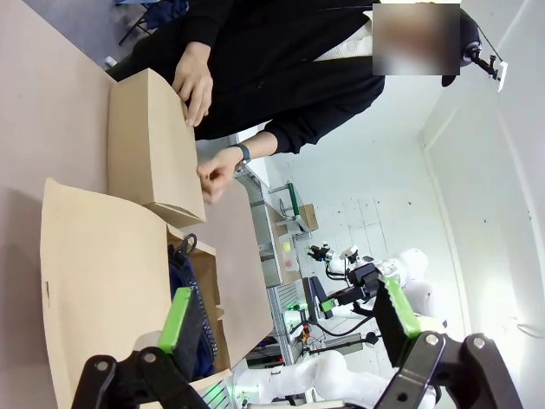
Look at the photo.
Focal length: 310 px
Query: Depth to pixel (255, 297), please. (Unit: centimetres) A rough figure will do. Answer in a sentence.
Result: Looking through the camera, pixel (255, 297) is about 104 cm away.
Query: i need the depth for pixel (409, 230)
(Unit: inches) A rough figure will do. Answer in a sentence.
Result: In this image, the depth of pixel (409, 230) is roughly 123 in.
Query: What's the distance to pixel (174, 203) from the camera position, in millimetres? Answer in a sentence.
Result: In this image, the depth of pixel (174, 203) is roughly 456 mm.
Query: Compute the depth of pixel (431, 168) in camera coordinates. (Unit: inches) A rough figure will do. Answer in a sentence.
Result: Relative to the camera, pixel (431, 168) sits at a depth of 126 in.
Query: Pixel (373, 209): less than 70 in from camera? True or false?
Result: false
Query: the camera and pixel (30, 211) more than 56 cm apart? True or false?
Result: false
